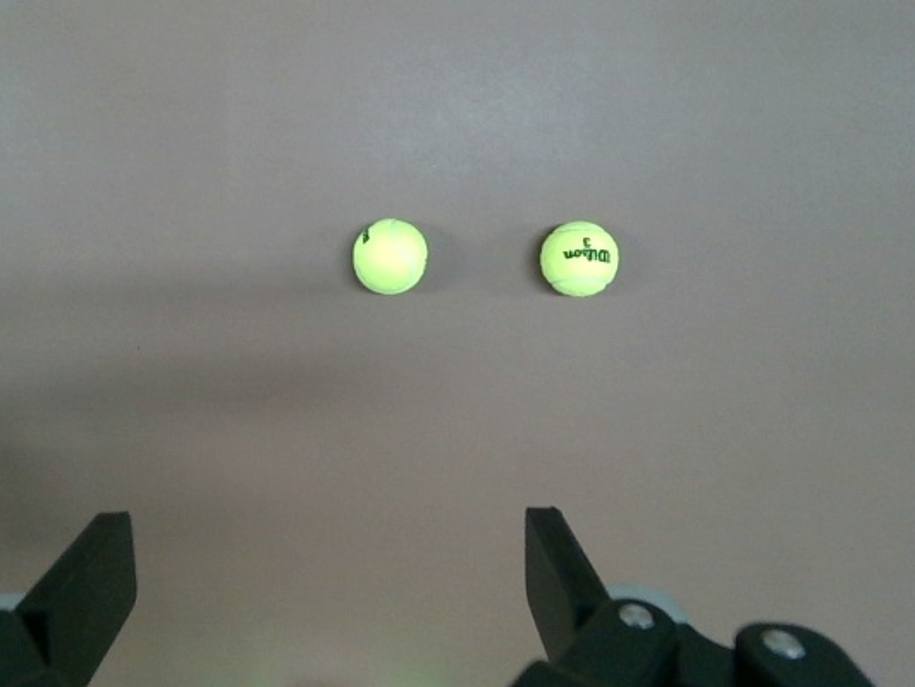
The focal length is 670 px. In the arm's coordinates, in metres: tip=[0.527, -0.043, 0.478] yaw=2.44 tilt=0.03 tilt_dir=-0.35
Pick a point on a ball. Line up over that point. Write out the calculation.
Ball: at (391, 248)
Spot straight below the gripper: (370, 284)
Gap right in the picture ≈ 0.018 m
Gap up in the picture ≈ 0.031 m
Picture right, in the arm's axes = (cos(yaw), sin(yaw)) = (cos(2.44), sin(2.44)) = (-0.764, 0.645)
Picture up, in the arm's axes = (-sin(yaw), cos(yaw)) = (-0.645, -0.764)
Move = gap right * picture right + gap up * picture up = 0.018 * (-0.764, 0.645) + 0.031 * (-0.645, -0.764) = (-0.034, -0.012) m
Target = tip + move = (0.527, -0.043) + (-0.034, -0.012) = (0.493, -0.055) m
Distance to move = sqrt((-0.034)^2 + (-0.012)^2) = 0.036 m
Lined up before moving (within 0.02 m)? 0.036 >= 0.02, so no
